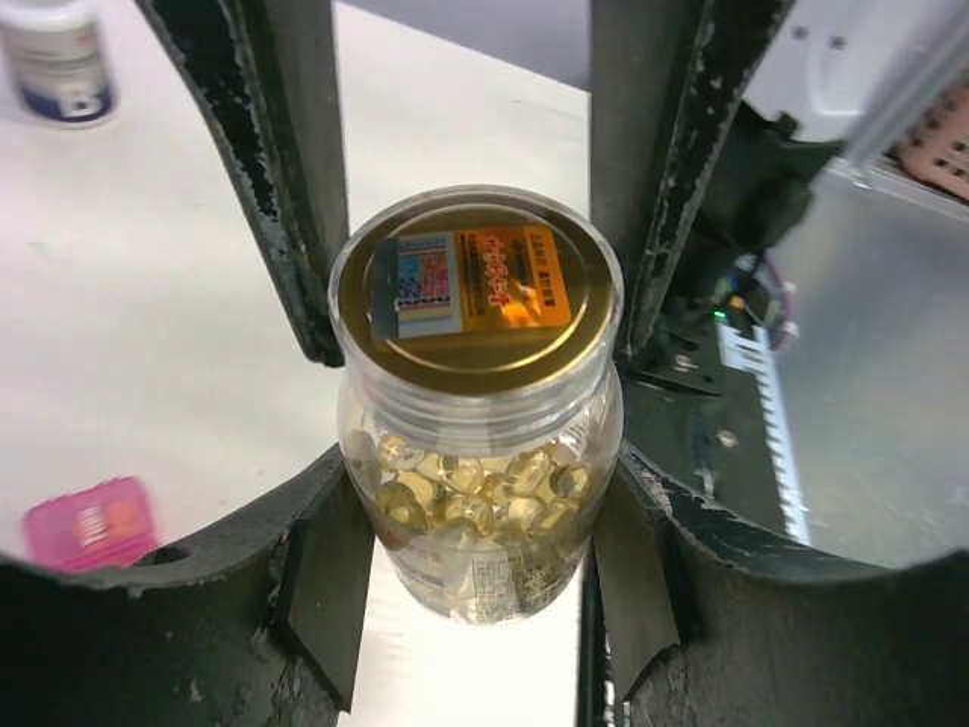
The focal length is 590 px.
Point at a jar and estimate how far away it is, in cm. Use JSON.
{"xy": [476, 296], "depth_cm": 7.4}
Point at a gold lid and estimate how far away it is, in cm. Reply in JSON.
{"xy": [530, 344], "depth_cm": 7.1}
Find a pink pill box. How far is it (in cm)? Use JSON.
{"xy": [99, 526], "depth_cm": 22.2}
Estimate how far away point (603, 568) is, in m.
0.126
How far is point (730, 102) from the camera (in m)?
0.062
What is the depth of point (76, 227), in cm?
31.8
